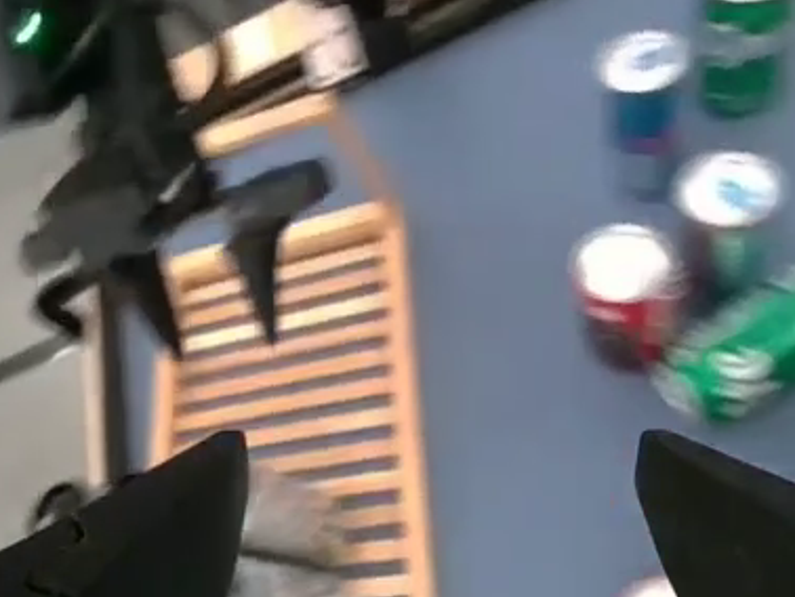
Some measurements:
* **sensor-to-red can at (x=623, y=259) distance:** 41.8 centimetres.
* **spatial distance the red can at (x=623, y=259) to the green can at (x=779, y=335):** 11.4 centimetres.
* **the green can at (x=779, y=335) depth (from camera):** 43.0 centimetres.
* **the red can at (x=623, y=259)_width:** 6.2 centimetres.
